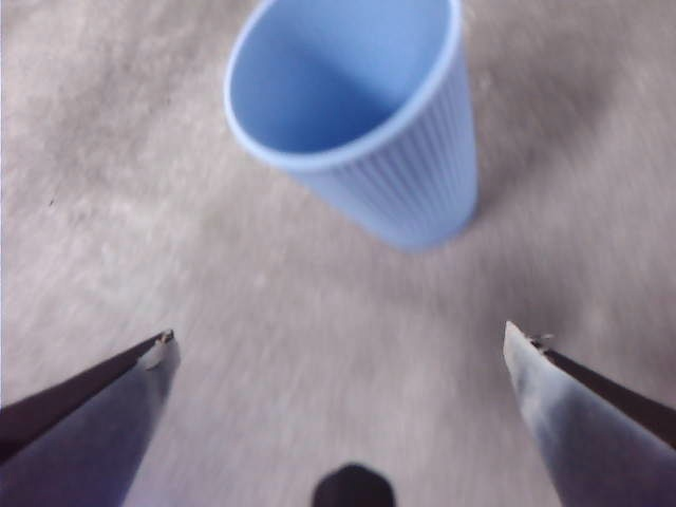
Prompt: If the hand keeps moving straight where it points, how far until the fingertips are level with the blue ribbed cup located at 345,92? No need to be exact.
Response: About 10 cm.

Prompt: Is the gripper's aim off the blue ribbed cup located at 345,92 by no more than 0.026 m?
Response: No.

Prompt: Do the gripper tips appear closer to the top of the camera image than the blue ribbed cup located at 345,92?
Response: No.

